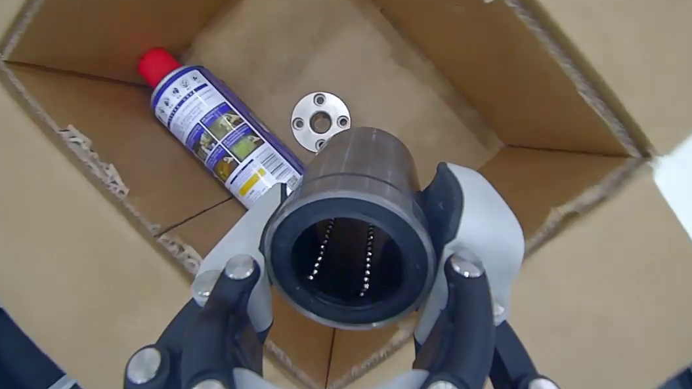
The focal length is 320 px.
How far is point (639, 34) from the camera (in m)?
0.137
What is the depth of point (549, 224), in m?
0.168
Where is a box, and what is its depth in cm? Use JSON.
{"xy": [541, 21], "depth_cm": 14.5}
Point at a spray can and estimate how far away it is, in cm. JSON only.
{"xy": [200, 110], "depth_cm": 26.3}
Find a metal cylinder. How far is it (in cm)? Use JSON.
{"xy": [348, 252], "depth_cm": 11.6}
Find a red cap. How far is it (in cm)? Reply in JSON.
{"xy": [156, 62], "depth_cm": 27.8}
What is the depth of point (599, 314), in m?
0.168
